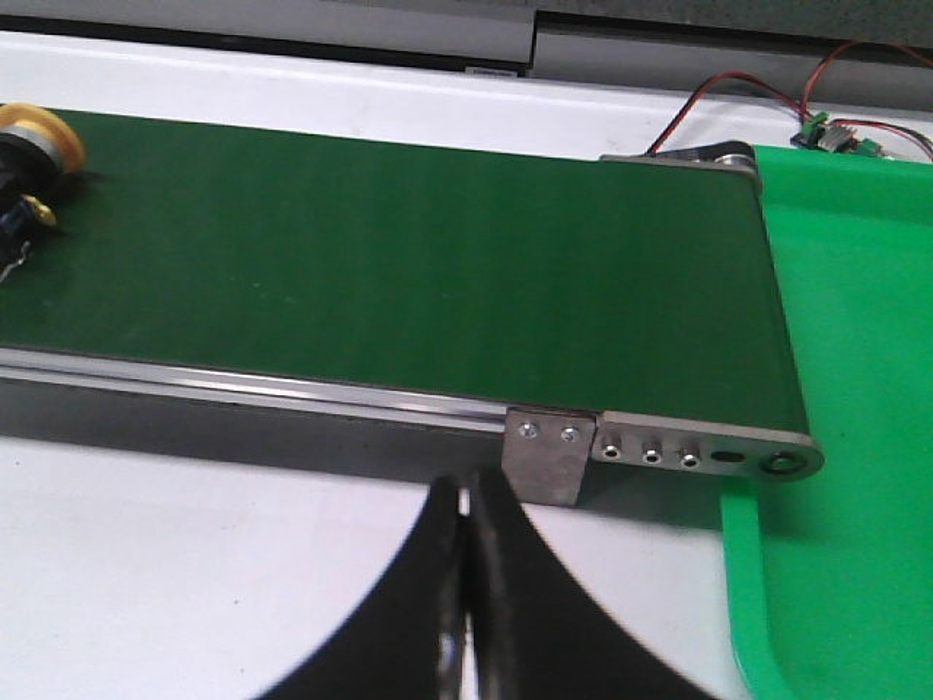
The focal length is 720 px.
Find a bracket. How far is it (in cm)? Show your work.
Position in the image: (550, 454)
Edges: (502, 452), (587, 462)
Apparent size = √((587 − 502)² + (462 − 452)²) = 86 px
Physical size ≈ 3.4 cm
Depth = focal length × physical size / apparent size = 720 × 3.4 / 86 = 28.5 cm
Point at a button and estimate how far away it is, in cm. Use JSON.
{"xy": [29, 161], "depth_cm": 31.1}
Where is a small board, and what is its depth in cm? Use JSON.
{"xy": [815, 123], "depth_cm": 47.8}
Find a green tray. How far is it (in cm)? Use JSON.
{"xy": [859, 363], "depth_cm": 36.4}
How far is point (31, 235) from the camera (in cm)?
31.3
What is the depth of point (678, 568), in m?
0.30
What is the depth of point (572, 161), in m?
0.36
